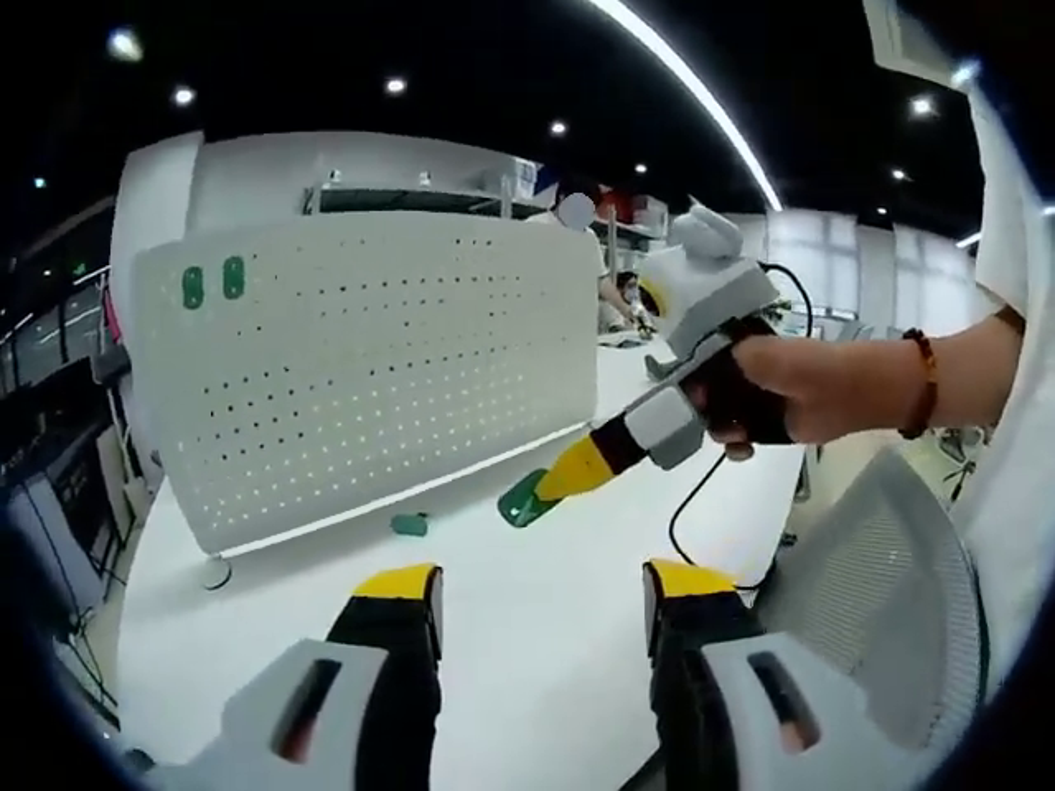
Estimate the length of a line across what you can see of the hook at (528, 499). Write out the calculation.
Actual span: about 2.6 cm
Opposite edges: (516, 482), (541, 517)
Apparent span = sqrt((541 - 516)^2 + (517 - 482)^2) = 43 px
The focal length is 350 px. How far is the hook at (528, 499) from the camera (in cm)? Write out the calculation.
Distance = focal length * actual span / apparent span = 350 * 2.6 / 43 = 21.2 cm
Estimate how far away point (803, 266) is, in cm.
396.4
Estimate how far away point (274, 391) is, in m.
0.303
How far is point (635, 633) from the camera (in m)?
0.240
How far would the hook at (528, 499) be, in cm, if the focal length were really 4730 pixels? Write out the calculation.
Distance = focal length * actual span / apparent span = 4730 * 2.6 / 43 = 286.0 cm
